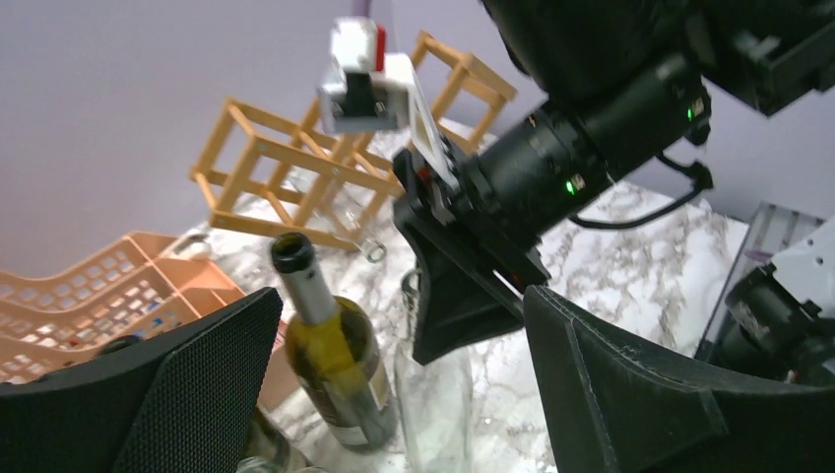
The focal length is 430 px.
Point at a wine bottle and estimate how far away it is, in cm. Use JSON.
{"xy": [332, 349], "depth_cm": 32.2}
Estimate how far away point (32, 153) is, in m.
0.525
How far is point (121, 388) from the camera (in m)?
0.070
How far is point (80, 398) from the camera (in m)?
0.061
